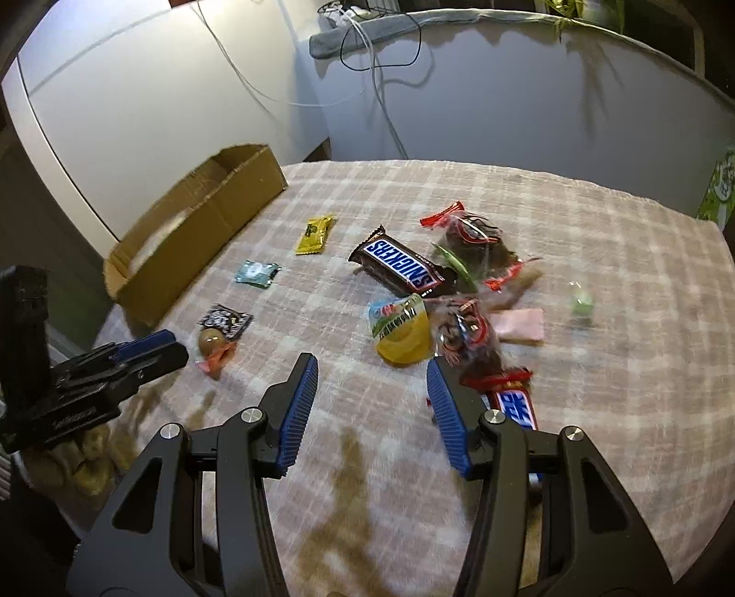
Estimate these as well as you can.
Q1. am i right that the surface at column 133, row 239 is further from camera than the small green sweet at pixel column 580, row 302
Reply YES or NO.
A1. YES

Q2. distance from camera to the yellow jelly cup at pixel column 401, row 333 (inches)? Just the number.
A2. 6.4

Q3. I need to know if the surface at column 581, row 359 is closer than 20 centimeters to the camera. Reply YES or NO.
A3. YES

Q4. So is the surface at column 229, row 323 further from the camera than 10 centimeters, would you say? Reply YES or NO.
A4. YES

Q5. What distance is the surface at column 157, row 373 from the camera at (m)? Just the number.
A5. 0.137

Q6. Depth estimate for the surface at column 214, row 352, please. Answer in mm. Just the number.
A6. 191

